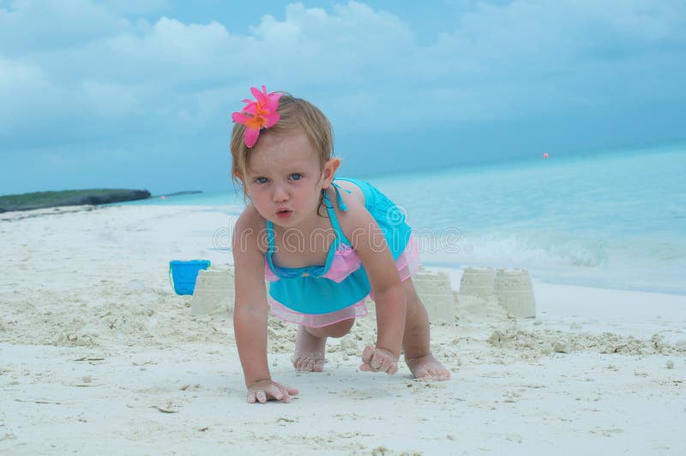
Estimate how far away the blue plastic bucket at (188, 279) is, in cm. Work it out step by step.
Endpoints: (169, 265), (210, 265)
True size ≈ 30.8 cm
Size in the image = 210 − 169 = 41 px
Focal length ≈ 670 px
Depth = focal length × true size ÷ size in the image = 670 × 30.8 ÷ 41 = 503.3 cm
